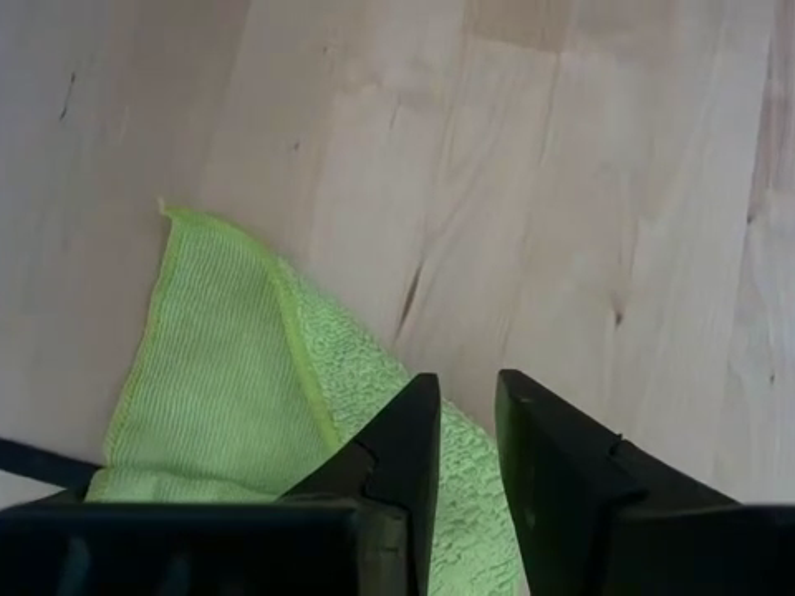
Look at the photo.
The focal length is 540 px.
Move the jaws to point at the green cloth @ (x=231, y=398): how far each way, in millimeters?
left: 80, down: 52
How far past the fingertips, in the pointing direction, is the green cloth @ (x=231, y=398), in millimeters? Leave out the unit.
90
